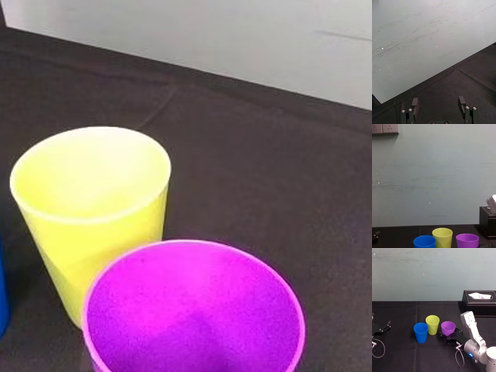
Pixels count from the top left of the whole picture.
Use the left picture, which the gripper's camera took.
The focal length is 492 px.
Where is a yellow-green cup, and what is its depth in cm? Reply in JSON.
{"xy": [92, 199], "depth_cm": 23.4}
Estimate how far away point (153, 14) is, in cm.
75.8
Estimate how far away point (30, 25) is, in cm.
93.0
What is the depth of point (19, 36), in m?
0.532
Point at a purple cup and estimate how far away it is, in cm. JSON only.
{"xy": [190, 335], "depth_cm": 17.2}
